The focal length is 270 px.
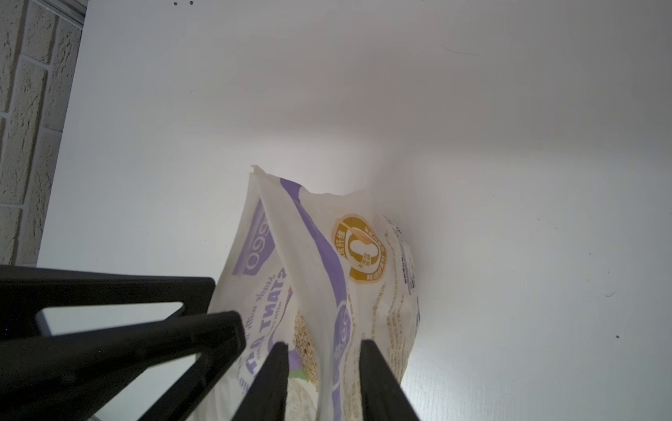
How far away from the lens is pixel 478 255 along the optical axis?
25.8 cm

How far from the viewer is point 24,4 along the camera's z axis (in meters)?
0.50

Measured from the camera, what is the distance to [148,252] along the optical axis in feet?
1.34

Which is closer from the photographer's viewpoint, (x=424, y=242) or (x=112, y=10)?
(x=424, y=242)

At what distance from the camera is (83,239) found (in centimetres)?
46.9

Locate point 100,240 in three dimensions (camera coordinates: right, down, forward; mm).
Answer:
(-410, 49, 452)

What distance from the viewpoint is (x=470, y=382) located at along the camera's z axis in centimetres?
25.0

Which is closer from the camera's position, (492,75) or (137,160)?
(492,75)

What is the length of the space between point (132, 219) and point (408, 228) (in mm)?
436

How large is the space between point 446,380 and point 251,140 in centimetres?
34.2

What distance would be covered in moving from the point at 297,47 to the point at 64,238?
545 mm

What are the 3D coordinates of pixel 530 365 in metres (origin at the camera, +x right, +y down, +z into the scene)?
(0.166, 0.123, 0.237)

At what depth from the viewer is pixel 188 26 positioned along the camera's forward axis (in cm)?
43.4

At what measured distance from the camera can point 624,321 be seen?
220 mm

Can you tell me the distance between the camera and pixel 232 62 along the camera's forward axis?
39.2 cm

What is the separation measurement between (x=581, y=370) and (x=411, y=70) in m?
0.30

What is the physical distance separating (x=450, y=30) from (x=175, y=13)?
452 millimetres

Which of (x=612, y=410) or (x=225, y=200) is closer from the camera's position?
(x=612, y=410)

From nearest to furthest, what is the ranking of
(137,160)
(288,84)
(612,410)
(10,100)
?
(612,410), (288,84), (137,160), (10,100)

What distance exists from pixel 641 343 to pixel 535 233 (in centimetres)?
9.9

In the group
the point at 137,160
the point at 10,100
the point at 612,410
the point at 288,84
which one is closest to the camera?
the point at 612,410

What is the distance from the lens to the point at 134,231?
1.394ft

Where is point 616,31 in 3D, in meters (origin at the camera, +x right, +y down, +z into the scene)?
(0.246, -0.147, 0.242)
